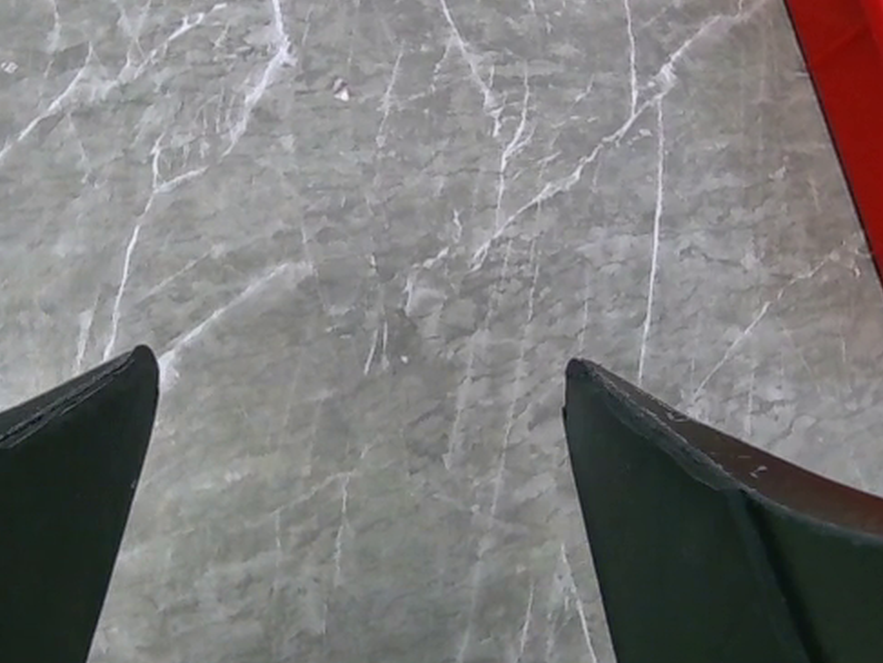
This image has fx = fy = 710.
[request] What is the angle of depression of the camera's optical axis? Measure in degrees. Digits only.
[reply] 66
